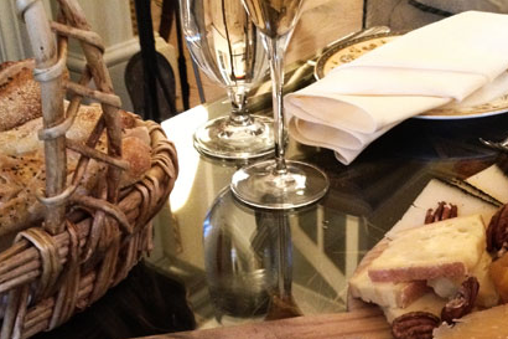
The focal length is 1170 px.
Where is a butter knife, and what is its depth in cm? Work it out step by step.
Position in the image: (304, 70)
Opposite edges: (248, 106), (388, 26)
Size in pixels = sqrt((388 - 248)**2 + (106 - 26)**2) = 161 px
Actual size ~ 13.5 cm
Depth = focal length * actual size / size in pixels = 1170 * 13.5 / 161 = 98.1 cm
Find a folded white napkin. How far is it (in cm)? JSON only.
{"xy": [409, 78], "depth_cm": 88.0}
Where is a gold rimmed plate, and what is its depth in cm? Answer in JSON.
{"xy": [451, 111], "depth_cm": 87.9}
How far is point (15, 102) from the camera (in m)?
0.71
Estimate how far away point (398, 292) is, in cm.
64.6
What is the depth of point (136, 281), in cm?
70.5
